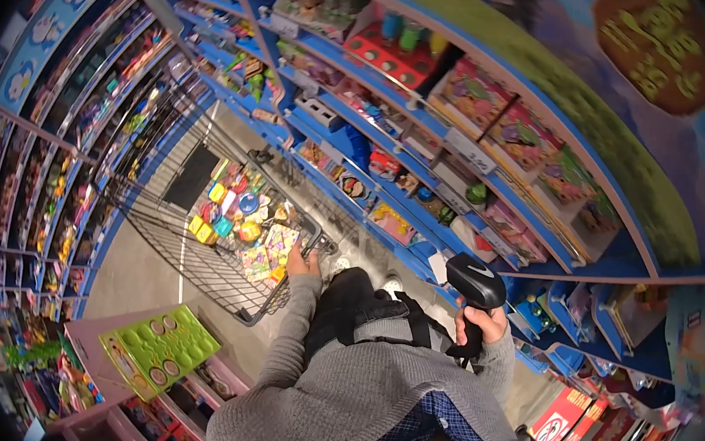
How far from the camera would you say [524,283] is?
743 mm

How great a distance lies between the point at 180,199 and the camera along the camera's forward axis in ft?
2.940

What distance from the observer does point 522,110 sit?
11.84 inches

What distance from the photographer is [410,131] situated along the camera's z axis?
24.07 inches

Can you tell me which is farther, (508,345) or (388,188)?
(388,188)

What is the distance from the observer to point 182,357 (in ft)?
3.137

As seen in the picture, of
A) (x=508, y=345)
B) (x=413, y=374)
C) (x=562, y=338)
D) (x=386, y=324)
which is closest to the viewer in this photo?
(x=413, y=374)

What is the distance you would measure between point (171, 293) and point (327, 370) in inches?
66.69

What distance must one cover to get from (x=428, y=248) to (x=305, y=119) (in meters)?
0.667

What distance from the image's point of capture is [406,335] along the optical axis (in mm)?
404

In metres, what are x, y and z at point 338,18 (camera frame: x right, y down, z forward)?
(-0.034, -0.411, 0.423)

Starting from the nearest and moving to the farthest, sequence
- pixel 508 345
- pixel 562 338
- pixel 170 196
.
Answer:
pixel 508 345, pixel 562 338, pixel 170 196

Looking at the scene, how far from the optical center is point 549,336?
2.169 feet

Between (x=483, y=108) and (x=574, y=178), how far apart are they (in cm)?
19.0

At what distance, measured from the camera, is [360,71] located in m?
0.424

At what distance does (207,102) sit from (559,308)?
2.265 m

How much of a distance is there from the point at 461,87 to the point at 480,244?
561 mm

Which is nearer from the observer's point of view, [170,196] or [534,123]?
[534,123]

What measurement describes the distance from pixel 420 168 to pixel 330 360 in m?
0.469

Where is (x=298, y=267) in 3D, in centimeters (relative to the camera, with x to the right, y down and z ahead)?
(-11.9, 10.2, 56.3)

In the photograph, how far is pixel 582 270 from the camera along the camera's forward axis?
1.126 feet

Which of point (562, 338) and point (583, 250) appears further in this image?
point (562, 338)

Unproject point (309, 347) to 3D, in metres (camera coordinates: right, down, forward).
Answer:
(-0.082, 0.236, 0.447)
